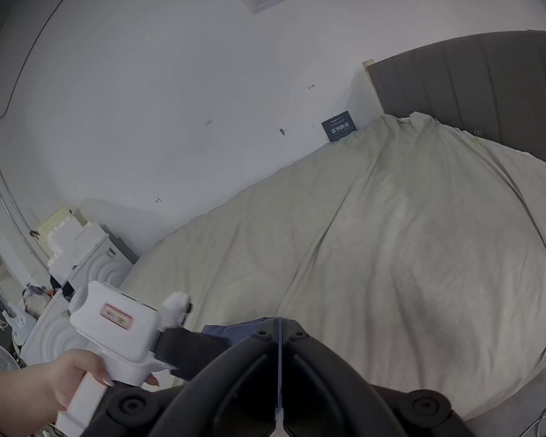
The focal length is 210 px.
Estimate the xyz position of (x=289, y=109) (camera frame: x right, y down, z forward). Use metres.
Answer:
(0.086, -0.620, 1.084)

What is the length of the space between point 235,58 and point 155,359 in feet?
4.268

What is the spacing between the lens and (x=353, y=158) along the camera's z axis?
2.348 feet

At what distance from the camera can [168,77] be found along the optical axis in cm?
97.3

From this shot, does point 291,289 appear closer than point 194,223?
Yes

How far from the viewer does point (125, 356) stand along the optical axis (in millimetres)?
138

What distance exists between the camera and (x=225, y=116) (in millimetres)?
1107

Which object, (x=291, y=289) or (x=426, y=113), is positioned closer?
(x=291, y=289)

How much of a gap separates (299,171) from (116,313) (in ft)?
2.922

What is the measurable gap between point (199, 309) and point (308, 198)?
0.461m

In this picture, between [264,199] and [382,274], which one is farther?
[264,199]

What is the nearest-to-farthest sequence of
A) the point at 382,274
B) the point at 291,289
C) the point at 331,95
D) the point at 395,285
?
1. the point at 395,285
2. the point at 382,274
3. the point at 291,289
4. the point at 331,95

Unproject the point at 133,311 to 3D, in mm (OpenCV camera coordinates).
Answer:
(-144, 93, 170)

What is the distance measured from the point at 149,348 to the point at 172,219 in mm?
1431

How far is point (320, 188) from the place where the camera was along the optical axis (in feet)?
2.191

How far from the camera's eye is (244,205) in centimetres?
97.0

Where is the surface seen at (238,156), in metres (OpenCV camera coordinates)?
(-0.209, -0.375, 1.221)

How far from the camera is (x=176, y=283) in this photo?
0.691m

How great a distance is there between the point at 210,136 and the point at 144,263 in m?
0.914

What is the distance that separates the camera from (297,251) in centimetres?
47.7

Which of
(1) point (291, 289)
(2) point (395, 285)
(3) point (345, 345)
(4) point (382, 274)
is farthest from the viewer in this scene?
(1) point (291, 289)

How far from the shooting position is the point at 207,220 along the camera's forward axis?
112.5 centimetres

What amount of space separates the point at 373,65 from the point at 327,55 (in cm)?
28.0
